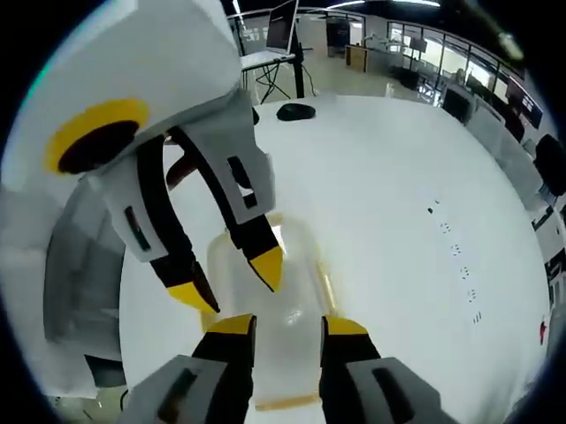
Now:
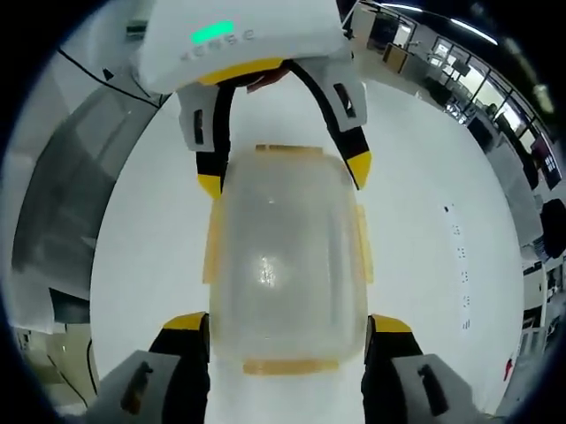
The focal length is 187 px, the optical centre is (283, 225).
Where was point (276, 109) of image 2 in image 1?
hidden
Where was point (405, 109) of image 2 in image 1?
[371, 116]
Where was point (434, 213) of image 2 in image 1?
[418, 217]
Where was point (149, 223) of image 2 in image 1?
[158, 293]
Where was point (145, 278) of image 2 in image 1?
[165, 338]
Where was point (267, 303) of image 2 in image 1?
hidden
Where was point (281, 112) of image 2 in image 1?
hidden
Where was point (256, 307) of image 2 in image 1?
hidden
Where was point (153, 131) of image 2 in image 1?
hidden
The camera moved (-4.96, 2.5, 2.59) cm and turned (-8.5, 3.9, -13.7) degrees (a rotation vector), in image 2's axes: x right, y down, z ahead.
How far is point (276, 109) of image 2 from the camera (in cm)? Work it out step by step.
In image 1: hidden, so can't triangulate
Estimated depth ≈ 29.7 cm
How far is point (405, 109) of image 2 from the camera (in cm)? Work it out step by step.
In image 1: (371, 116)
Lens distortion: too large to triangulate
Estimated depth ≈ 36.6 cm
